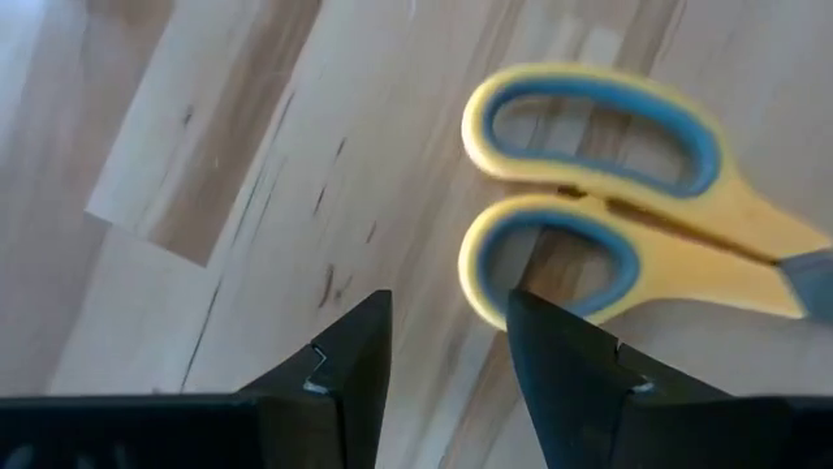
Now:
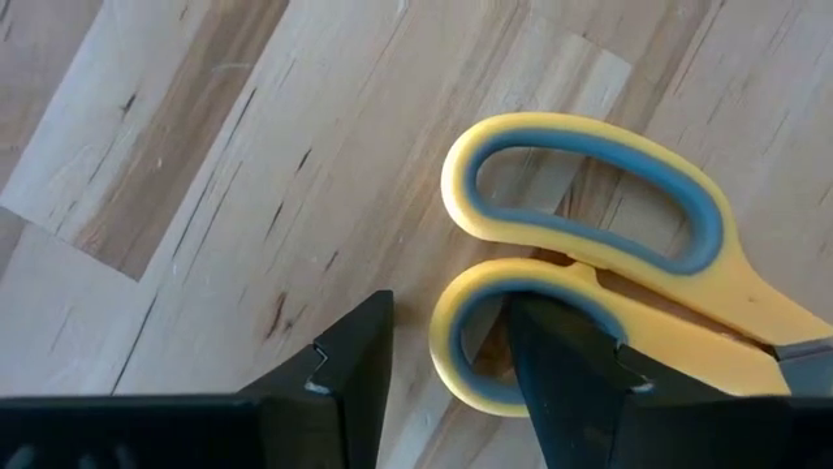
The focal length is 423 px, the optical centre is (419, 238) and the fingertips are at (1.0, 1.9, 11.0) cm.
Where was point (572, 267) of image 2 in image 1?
[583, 198]
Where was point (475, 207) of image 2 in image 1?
[492, 147]
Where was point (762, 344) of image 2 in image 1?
[766, 260]
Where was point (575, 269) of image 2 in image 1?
[586, 199]
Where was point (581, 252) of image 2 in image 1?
[590, 183]
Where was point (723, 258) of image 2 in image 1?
[721, 180]
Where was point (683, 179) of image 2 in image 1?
[677, 110]
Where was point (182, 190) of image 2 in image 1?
[237, 185]
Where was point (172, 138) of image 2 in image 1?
[226, 141]
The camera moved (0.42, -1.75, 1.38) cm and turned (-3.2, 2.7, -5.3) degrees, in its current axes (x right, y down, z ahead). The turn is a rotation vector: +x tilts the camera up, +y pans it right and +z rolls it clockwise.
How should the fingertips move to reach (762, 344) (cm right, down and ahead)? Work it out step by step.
Match in image 1: (766, 260)
Lens distortion: small
Corrected for the turn = (766, 260) rotated by (3.2, -2.7, 5.3) degrees = (731, 266)
Parallax in y = 266 - 344 = -78 px
Pixels from centre = 266 - 238 = 28 px
Depth = (focal length × move down - pixels from centre × move ahead) / parallax = (423 × (-1.75) - 28 × 1.38) / (-78) = (-740.25 - 38.64) / (-78) = -778.89 / (-78) = 10.0 cm
Right of the camera = (x - centre x) × depth / focal length = (762 - 419) × 10.0 / 423 = 8.1 cm
Down from the camera = (y - centre y) × depth / focal length = (344 - 238) × 10.0 / 423 = 2.5 cm
From the fingertips = (right, down, depth) - fingertips = (8.1, 2.5, 10.0) - (1.0, 1.9, 11.0) = (7.1, 0.6, -1.0) cm
Between the fingers? no
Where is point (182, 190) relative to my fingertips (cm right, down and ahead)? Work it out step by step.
Match in image 1: (237, 185)
Lens distortion: small
Corrected for the turn = (237, 185) rotated by (3.2, -2.7, 5.3) degrees = (218, 141)
Parallax in y = 141 - 190 = -49 px
Pixels from centre = 141 - 238 = -97 px
Depth = (focal length × move down - pixels from centre × move ahead) / parallax = (423 × (-1.75) - (-97) × 1.38) / (-49) = (-740.25 - (-133.86)) / (-49) = -606.39 / (-49) = 12.4 cm
Right of the camera = (x - centre x) × depth / focal length = (182 - 419) × 12.4 / 423 = -6.9 cm
Down from the camera = (y - centre y) × depth / focal length = (190 - 238) × 12.4 / 423 = -1.4 cm
From the fingertips = (right, down, depth) - fingertips = (-6.9, -1.4, 12.4) - (1.0, 1.9, 11.0) = (-7.9, -3.3, 1.4) cm
Between the fingers? no
